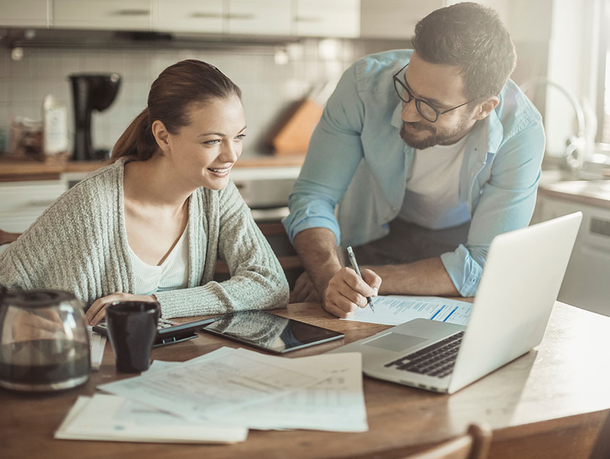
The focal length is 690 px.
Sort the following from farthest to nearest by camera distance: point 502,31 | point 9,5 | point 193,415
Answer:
point 9,5 > point 502,31 > point 193,415

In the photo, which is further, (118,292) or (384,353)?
(118,292)

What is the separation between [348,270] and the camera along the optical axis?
137cm

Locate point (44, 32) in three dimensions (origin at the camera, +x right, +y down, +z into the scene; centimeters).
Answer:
(-121, -91, 322)

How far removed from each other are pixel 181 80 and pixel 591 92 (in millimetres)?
2741

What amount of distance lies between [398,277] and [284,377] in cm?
61

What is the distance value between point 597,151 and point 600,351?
8.26 feet

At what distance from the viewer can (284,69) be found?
3.86 metres

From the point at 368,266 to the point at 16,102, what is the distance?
2.39 m

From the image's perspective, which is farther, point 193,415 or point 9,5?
point 9,5

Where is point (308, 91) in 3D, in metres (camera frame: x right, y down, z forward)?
(0.02, -0.78, 3.93)

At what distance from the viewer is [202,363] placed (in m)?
1.05

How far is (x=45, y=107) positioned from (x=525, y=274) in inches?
103

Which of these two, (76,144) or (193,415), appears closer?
(193,415)

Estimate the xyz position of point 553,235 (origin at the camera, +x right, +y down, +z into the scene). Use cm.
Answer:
(37, 1, 104)

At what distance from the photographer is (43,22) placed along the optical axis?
3.04m

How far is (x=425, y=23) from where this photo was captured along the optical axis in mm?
1596

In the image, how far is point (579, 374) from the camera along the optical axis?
1.08 meters

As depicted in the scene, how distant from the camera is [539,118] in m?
1.73

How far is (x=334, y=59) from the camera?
395 cm

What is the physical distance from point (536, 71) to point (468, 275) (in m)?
2.37

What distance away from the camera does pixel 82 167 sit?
9.75 feet

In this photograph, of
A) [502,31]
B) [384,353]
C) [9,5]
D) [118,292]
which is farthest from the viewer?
[9,5]
